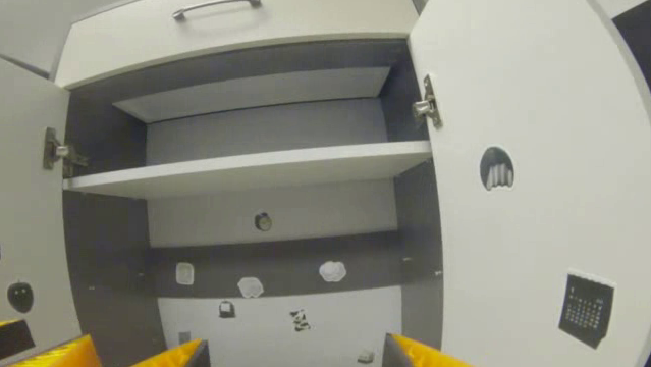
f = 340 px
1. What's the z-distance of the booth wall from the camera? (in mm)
The camera can't see the booth wall from here.
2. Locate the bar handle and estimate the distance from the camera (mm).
(217, 4), 358 mm
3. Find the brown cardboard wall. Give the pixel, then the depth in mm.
I can't spot any brown cardboard wall.
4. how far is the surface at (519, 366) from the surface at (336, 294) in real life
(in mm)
401 mm
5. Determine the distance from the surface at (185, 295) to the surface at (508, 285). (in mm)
515 mm
